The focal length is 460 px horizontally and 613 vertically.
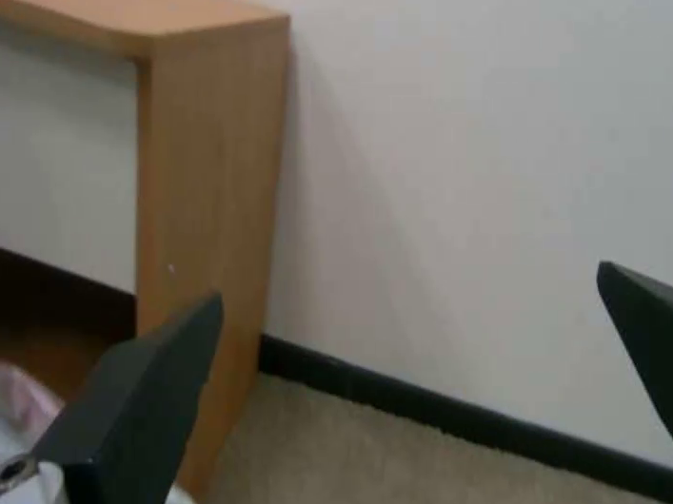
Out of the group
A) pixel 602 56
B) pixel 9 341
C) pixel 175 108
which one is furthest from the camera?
pixel 9 341

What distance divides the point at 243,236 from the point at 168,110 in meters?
0.24

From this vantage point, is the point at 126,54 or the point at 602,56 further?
the point at 602,56

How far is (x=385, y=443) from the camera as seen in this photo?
716 millimetres

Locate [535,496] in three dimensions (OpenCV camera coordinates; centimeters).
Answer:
(30.5, 28.2, 68.6)

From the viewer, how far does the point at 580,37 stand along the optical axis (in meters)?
0.55

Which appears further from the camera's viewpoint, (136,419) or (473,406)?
(473,406)

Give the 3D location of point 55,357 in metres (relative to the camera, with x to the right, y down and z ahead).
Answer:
(-0.363, 0.102, 0.630)

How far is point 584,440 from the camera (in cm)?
71.3

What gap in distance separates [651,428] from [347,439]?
47.4cm

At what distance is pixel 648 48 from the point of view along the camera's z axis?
1.743 feet

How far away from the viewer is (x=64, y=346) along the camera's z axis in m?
0.65

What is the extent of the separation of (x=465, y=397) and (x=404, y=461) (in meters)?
0.13

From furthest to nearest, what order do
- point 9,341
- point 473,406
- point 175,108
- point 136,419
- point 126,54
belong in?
point 473,406, point 9,341, point 175,108, point 126,54, point 136,419

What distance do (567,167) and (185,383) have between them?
0.61m

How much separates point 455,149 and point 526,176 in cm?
10.1

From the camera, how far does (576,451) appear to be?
2.356ft

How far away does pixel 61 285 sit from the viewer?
2.425ft

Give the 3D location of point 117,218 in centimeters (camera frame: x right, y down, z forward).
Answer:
(-16.9, -2.0, 37.3)

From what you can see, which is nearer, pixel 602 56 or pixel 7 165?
pixel 7 165

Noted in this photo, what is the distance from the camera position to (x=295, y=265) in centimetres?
73.0

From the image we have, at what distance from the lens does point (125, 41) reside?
0.31 m

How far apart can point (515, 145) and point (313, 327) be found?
0.37m
